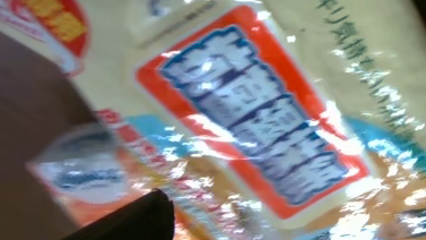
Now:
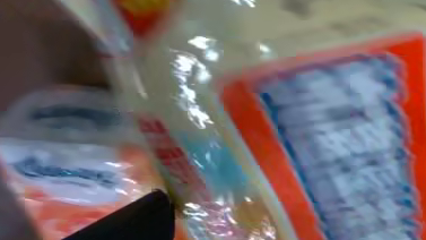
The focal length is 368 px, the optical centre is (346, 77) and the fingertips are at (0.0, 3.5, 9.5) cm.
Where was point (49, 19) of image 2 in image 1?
[57, 80]
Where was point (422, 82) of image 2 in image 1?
[267, 38]
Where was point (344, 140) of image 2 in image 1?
[244, 98]
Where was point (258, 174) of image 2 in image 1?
[199, 142]
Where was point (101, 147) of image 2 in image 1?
[104, 153]
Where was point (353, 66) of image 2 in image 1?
[216, 40]
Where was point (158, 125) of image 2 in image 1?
[115, 116]
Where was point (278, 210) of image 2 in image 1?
[227, 170]
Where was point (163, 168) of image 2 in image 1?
[133, 151]
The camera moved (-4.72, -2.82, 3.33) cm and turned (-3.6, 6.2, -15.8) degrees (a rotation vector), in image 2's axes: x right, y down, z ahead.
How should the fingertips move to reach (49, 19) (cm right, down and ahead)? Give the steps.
In image 1: (57, 80)
Lens distortion: small
With the camera's turn undone = (57, 80) rotated by (3.6, -6.2, 15.8) degrees = (-1, -37)
Parallax in y = -37 − 19 = -56 px
Pixels from centre = -37 − 77 = -114 px
Depth = (focal length × move down − pixels from centre × move ahead) ÷ parallax = (368 × (-2.82) − (-114) × 3.33) ÷ (-56) = (-1037.76 − (-379.62)) ÷ (-56) = -658.14 ÷ (-56) = 11.8 cm
Right of the camera ≈ -9.7 cm
Down from the camera ≈ -1.9 cm
Offset = (right, down, depth) − fingertips = (-9.7, -1.9, 11.8) − (0.0, 3.5, 9.5) = (-9.7, -5.4, 2.3) cm
Between the fingers? no
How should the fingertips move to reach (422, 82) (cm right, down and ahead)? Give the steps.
In image 1: (267, 38)
Lens distortion: small
With the camera's turn undone = (267, 38) rotated by (3.6, -6.2, 15.8) degrees = (241, -13)
Parallax in x = 241 − 422 = -181 px
Pixels from centre = 241 − 346 = -105 px
Depth = (focal length × move right − pixels from centre × move ahead) ÷ parallax = (368 × (-4.72) − (-105) × 3.33) ÷ (-181) = (-1736.96 − (-349.65)) ÷ (-181) = -1387.31 ÷ (-181) = 7.7 cm
Right of the camera = (x − centre x) × depth ÷ focal length = (422 − 346) × 7.7 ÷ 368 = 1.6 cm
Down from the camera = (y − centre y) × depth ÷ focal length = (82 − 77) × 7.7 ÷ 368 = 0.1 cm
Offset = (right, down, depth) − fingertips = (1.6, 0.1, 7.7) − (0.0, 3.5, 9.5) = (1.6, -3.4, -1.8) cm
Between the fingers? no
